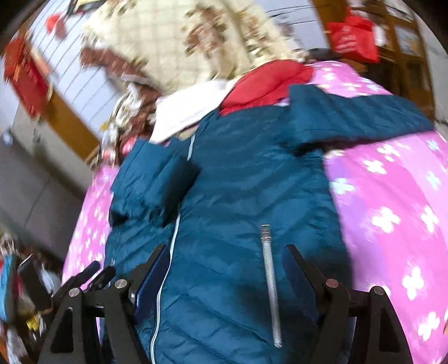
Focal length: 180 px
extra depth of the jacket located at x=236, y=197 over point x=228, y=264: 0.08 m
nearer the camera, the silver pocket zip located at x=269, y=281 or point x=279, y=158: the silver pocket zip located at x=269, y=281
closer: point x=210, y=182 or point x=370, y=183: point x=370, y=183
camera depth of point x=219, y=309: 0.19 m
point x=143, y=191 distance to camera: 0.35 m
distance between the jacket located at x=236, y=197 and the silver pocket zip located at x=269, y=281: 0.16 m
range to point x=353, y=112: 0.29 m
